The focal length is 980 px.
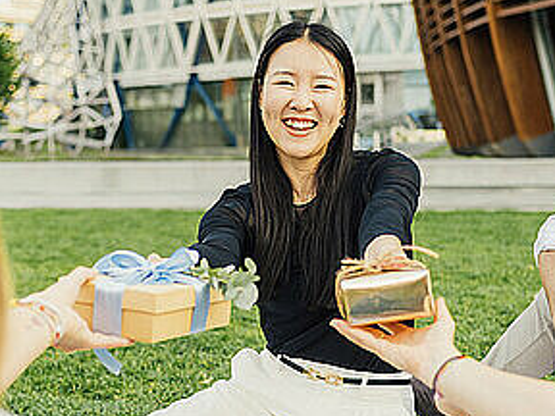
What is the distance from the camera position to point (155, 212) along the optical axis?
13.5 metres

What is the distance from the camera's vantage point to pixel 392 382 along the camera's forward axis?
3020 mm

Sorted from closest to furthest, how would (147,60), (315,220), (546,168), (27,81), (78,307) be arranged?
(78,307)
(315,220)
(546,168)
(27,81)
(147,60)

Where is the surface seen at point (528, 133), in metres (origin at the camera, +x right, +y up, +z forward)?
(4.32, 1.27, 16.85)

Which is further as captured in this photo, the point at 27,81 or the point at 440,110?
the point at 27,81

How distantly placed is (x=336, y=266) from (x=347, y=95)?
0.59 metres

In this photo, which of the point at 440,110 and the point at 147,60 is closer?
the point at 440,110

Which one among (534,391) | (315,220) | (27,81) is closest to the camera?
(534,391)

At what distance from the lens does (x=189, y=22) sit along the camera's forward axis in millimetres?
36440

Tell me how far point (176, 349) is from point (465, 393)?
14.0 feet

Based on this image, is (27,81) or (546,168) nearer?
(546,168)

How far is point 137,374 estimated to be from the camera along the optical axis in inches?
213

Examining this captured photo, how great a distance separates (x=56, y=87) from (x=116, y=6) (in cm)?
878

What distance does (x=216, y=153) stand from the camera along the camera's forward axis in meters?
33.1

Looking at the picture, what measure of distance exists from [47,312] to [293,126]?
1151mm

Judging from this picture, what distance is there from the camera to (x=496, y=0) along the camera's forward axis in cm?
1596

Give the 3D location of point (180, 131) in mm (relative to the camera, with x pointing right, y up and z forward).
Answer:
(-3647, 2843, 37107)

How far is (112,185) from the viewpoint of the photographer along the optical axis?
16773 millimetres

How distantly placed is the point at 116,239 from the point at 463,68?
10.2 meters

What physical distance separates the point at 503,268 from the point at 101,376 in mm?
4140

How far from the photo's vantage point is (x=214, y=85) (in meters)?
36.3

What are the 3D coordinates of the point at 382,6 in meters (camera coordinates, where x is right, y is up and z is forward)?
(3.55, 6.79, 33.45)

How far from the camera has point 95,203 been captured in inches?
613
